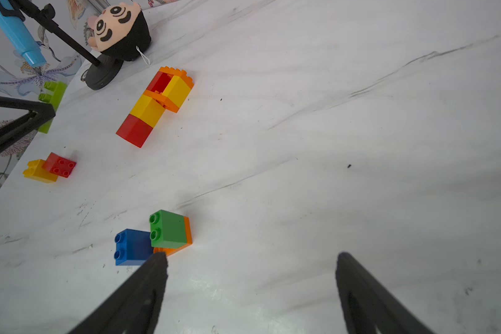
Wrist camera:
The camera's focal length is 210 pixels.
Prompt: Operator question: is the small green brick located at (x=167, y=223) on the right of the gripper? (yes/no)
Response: no

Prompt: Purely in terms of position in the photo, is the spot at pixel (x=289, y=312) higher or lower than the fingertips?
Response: lower

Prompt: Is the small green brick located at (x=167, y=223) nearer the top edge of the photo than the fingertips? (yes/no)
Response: yes

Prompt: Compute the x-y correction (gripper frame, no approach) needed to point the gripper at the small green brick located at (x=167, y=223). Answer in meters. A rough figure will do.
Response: left: 0.09 meters, then down: 0.08 meters

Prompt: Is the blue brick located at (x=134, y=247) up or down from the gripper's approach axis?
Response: down

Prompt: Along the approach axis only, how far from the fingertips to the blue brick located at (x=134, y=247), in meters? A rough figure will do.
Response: 0.10 meters

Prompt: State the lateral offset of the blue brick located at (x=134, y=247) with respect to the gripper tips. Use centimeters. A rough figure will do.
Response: left: 13 centimeters

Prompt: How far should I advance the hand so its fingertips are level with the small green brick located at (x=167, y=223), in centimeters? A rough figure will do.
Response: 11 centimeters

